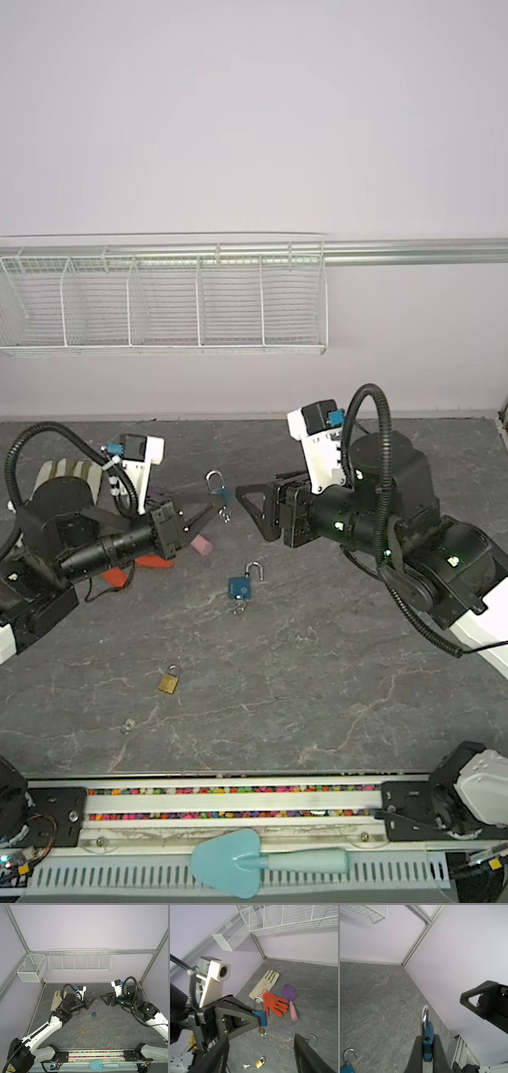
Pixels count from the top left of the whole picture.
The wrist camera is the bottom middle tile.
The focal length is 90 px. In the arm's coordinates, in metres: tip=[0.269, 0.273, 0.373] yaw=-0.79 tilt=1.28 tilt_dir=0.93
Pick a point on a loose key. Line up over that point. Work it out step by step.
Loose key: at (245, 1066)
Where the gripper would land: (306, 1070)
Offset right in the picture: about -0.251 m
Offset up in the picture: about 0.025 m
Picture right, in the arm's axes = (cos(yaw), sin(yaw)) = (cos(-0.79), sin(-0.79)) = (0.704, -0.710)
Picture up, in the arm's axes = (-sin(yaw), cos(yaw)) = (0.710, 0.704)
Move = offset right * picture right + offset up * picture up = -0.251 * (0.704, -0.710) + 0.025 * (0.710, 0.704) = (-0.159, 0.196) m
New position = tip + move = (0.269, 0.273) + (-0.159, 0.196) = (0.110, 0.469) m
Length of the move = sqrt((-0.159)^2 + 0.196^2) = 0.252 m
Lined up to begin with (within 0.02 m)? 0.252 >= 0.02, so no
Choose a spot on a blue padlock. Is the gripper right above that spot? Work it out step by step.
Blue padlock: at (262, 1017)
Where the gripper would land: (306, 1070)
Offset right in the picture: about -0.015 m
Offset up in the picture: about 0.044 m
Picture right, in the arm's axes = (cos(yaw), sin(yaw)) = (cos(-0.79), sin(-0.79)) = (0.704, -0.710)
Picture up, in the arm's axes = (-sin(yaw), cos(yaw)) = (0.710, 0.704)
Move = offset right * picture right + offset up * picture up = -0.015 * (0.704, -0.710) + 0.044 * (0.710, 0.704) = (0.021, 0.042) m
New position = tip + move = (0.269, 0.273) + (0.021, 0.042) = (0.290, 0.315) m
Length of the move = sqrt(0.021^2 + 0.042^2) = 0.047 m
Lined up (within 0.02 m)? 0.047 >= 0.02, so no
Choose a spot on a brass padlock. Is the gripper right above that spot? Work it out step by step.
Brass padlock: at (259, 1063)
Where the gripper would land: (306, 1070)
Offset right in the picture: about -0.177 m
Offset up in the picture: about 0.029 m
Picture right, in the arm's axes = (cos(yaw), sin(yaw)) = (cos(-0.79), sin(-0.79)) = (0.704, -0.710)
Picture up, in the arm's axes = (-sin(yaw), cos(yaw)) = (0.710, 0.704)
Move = offset right * picture right + offset up * picture up = -0.177 * (0.704, -0.710) + 0.029 * (0.710, 0.704) = (-0.104, 0.146) m
New position = tip + move = (0.269, 0.273) + (-0.104, 0.146) = (0.165, 0.419) m
Length of the move = sqrt((-0.104)^2 + 0.146^2) = 0.179 m
Lined up (within 0.02 m)? 0.179 >= 0.02, so no
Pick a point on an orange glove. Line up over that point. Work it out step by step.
Orange glove: at (273, 1005)
Where the gripper would land: (306, 1070)
Offset right in the picture: about -0.080 m
Offset up in the picture: about 0.258 m
Picture right, in the arm's axes = (cos(yaw), sin(yaw)) = (cos(-0.79), sin(-0.79)) = (0.704, -0.710)
Picture up, in the arm's axes = (-sin(yaw), cos(yaw)) = (0.710, 0.704)
Move = offset right * picture right + offset up * picture up = -0.080 * (0.704, -0.710) + 0.258 * (0.710, 0.704) = (0.127, 0.238) m
New position = tip + move = (0.269, 0.273) + (0.127, 0.238) = (0.396, 0.511) m
Length of the move = sqrt(0.127^2 + 0.238^2) = 0.270 m
Lined up to begin with (within 0.02 m)? 0.270 >= 0.02, so no
